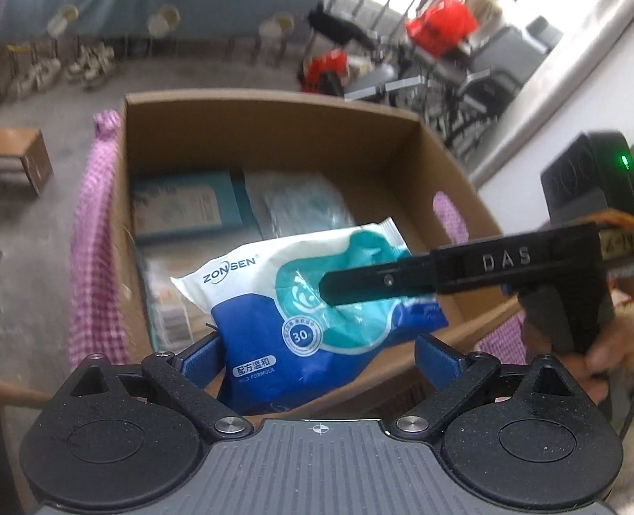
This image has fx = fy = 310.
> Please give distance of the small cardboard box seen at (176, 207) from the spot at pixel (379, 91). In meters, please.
0.950 m
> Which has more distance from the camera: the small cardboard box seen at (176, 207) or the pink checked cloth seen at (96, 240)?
the small cardboard box
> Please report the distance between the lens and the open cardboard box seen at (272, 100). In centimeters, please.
27.5 cm
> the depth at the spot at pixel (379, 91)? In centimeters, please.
97.1 cm
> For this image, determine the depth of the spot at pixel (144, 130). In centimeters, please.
24.1 cm
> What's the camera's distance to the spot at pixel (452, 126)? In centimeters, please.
114.8 cm
